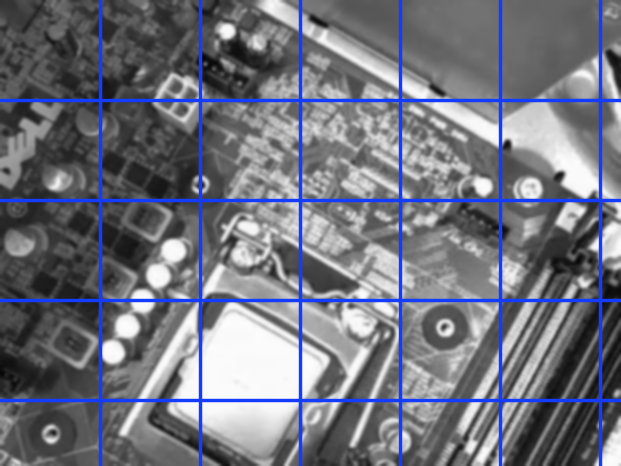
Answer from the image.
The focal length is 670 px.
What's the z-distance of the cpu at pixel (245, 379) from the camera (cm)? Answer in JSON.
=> {"estimate_cm": 17}
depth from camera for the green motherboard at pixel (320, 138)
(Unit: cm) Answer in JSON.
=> {"estimate_cm": 18}
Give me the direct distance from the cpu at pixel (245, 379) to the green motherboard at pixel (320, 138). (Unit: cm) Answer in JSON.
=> {"estimate_cm": 7}
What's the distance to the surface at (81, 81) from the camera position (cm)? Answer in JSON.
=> {"estimate_cm": 18}
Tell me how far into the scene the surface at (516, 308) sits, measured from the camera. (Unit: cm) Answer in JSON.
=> {"estimate_cm": 18}
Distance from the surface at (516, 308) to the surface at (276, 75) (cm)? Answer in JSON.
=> {"estimate_cm": 9}
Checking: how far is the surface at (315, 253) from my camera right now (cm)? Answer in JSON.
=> {"estimate_cm": 18}
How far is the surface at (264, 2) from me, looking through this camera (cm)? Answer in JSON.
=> {"estimate_cm": 19}
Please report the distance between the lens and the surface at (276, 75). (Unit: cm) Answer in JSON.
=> {"estimate_cm": 18}
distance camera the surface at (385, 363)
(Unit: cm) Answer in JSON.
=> {"estimate_cm": 18}
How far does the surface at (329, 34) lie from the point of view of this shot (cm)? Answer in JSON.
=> {"estimate_cm": 19}
